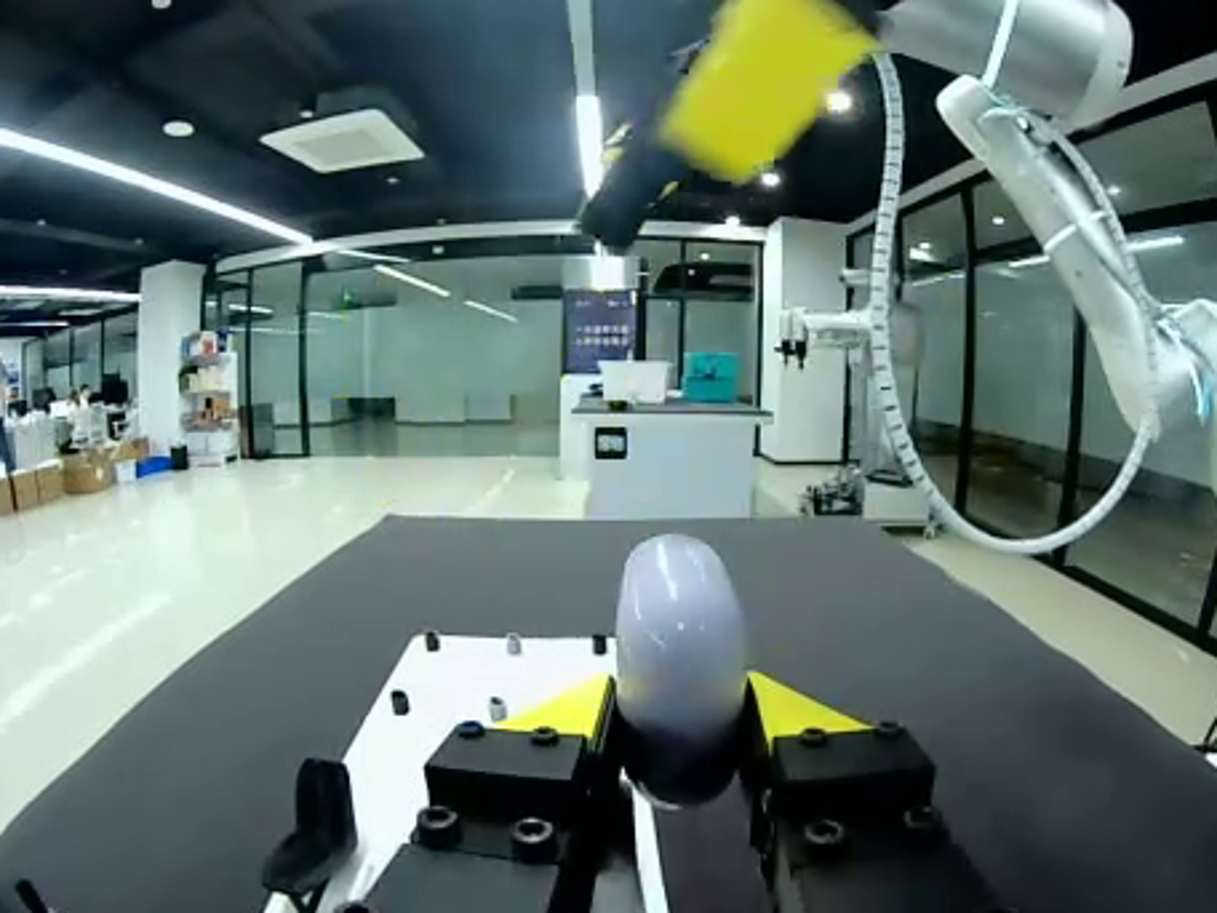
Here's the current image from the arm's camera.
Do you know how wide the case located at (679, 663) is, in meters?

Approx. 0.026 m

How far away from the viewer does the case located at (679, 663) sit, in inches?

Approx. 3.8 in

